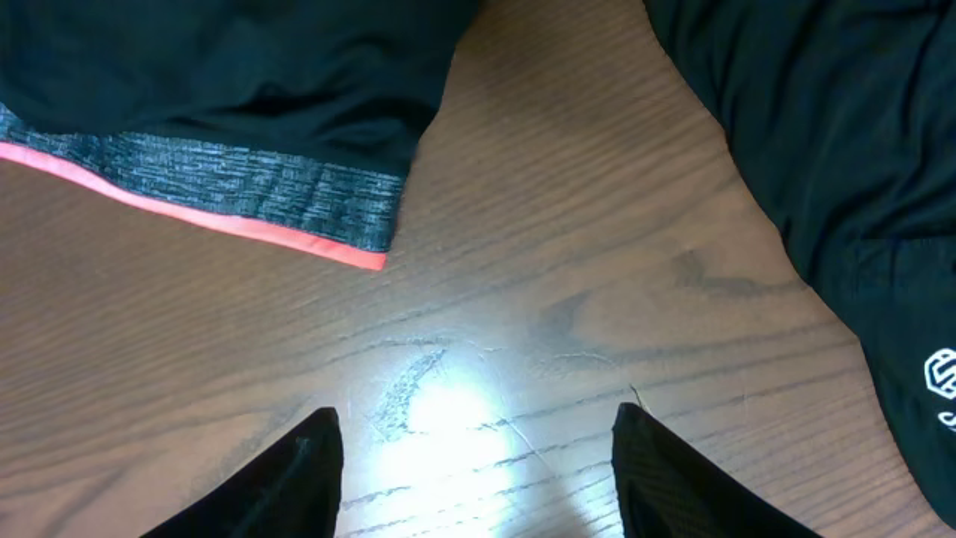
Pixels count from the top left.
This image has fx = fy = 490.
Which half of the frame is the worse place to drop a tool that must not touch the part of the black garment near <837, 178>, left or right?
A) right
B) left
Answer: A)
With a left-right mirroring error, which side of the gripper would the small white logo near <943, 372> show up on in the camera image, right or left?
A) left
B) right
Answer: A)
